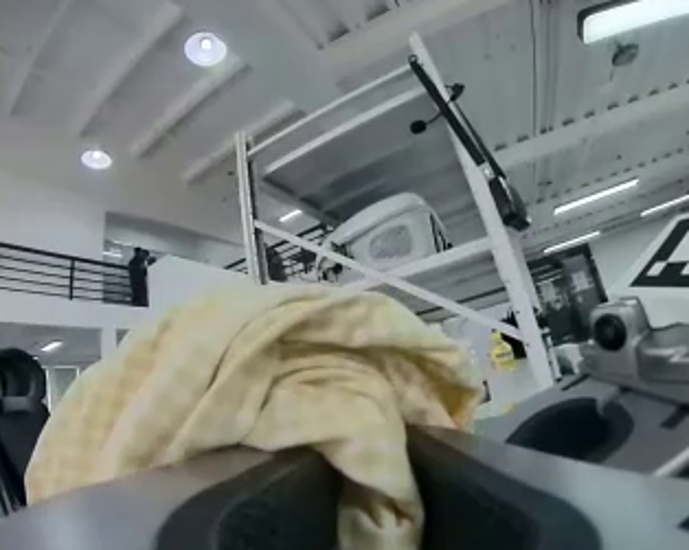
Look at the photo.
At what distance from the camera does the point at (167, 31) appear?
Looks like 3.892 metres.
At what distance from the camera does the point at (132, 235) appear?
Looks like 6.623 metres.
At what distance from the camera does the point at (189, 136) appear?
Looks like 6.180 metres.
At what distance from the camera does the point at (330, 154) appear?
Looks like 0.941 metres.
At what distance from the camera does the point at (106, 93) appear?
Looks like 4.625 metres.
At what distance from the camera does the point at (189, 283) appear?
Looks like 5.752 metres.
